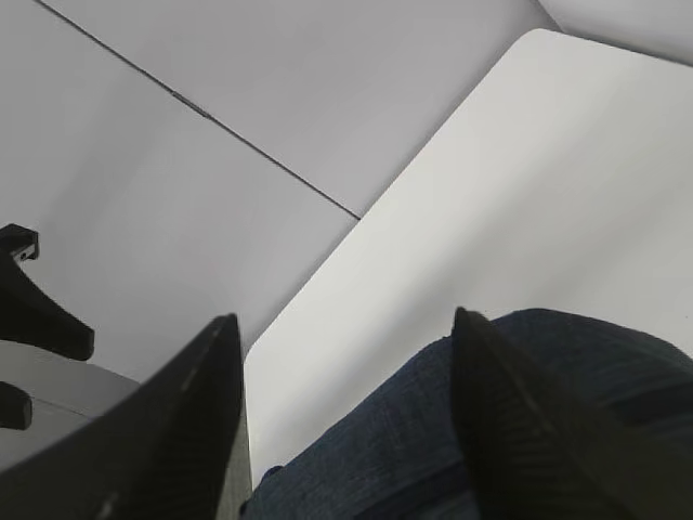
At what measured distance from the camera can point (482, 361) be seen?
0.096m

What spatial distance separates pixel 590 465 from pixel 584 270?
0.399 metres

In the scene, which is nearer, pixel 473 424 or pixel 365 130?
pixel 473 424

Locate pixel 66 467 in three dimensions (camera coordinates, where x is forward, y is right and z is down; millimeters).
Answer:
(66, -35, 28)

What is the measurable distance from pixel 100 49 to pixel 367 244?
39.3 cm

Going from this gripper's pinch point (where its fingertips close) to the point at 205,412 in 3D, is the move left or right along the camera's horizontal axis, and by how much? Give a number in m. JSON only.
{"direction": "left", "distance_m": 0.024}

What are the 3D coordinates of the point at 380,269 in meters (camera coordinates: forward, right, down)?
(0.663, 0.039, 0.036)

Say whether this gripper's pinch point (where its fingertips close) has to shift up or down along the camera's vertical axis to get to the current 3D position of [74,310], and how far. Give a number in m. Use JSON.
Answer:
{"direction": "down", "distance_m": 0.073}

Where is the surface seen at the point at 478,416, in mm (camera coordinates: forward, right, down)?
(100, 24, 33)

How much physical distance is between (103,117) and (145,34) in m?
0.112

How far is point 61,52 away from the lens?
59.3 centimetres

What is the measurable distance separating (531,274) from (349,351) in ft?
0.792

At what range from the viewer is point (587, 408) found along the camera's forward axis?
81 mm

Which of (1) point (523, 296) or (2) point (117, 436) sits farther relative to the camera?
(1) point (523, 296)

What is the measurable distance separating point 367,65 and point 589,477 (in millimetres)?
659

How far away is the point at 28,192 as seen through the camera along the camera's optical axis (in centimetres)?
66.2

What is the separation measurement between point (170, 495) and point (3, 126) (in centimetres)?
68.1

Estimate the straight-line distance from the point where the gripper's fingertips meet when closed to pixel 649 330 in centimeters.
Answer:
32.2

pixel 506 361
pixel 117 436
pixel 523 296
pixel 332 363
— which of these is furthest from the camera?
pixel 332 363

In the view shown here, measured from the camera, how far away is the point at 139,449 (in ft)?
0.231

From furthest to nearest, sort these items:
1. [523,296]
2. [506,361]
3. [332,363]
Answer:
[332,363], [523,296], [506,361]

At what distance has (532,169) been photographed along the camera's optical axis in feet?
1.789

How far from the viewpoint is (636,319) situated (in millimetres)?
377

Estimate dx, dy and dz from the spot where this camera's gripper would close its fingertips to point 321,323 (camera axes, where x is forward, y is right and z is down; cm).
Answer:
(58.3, -3.6, 8.5)

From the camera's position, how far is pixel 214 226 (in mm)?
735

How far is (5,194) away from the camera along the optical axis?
2.156ft
